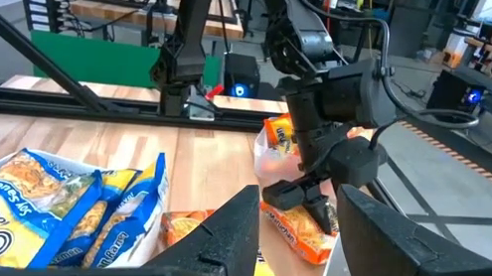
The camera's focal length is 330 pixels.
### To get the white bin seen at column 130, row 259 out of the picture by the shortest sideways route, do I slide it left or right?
left

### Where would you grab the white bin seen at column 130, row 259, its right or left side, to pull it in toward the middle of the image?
right

